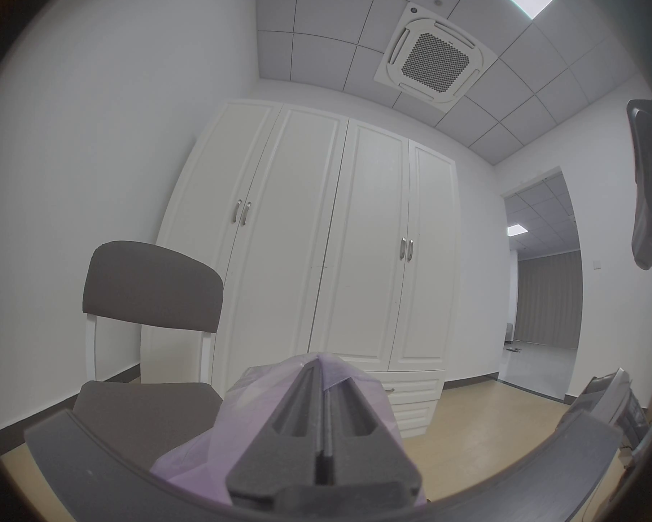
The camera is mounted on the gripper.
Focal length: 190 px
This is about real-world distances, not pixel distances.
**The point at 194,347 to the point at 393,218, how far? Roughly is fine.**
About 1106 millimetres.

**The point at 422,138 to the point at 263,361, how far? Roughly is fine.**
About 2486 millimetres.

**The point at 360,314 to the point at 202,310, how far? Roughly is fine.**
About 621 millimetres.

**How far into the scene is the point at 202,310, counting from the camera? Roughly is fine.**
About 463 millimetres.

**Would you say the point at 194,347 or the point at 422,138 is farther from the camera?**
The point at 422,138.

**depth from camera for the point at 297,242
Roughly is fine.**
About 799 millimetres.

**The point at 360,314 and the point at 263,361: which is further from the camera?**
The point at 360,314.

